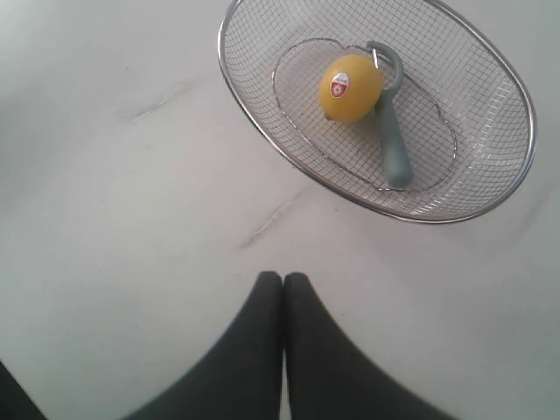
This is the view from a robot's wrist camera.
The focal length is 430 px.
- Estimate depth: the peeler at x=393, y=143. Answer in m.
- Approx. 0.410 m
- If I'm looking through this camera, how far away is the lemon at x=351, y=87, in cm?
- Approx. 39.5 cm
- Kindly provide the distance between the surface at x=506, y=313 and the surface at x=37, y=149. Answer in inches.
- Approx. 18.8 in
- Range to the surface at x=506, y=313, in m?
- Approx. 0.383 m
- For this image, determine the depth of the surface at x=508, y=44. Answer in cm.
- Approx. 47.5 cm
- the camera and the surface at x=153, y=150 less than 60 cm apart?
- Yes
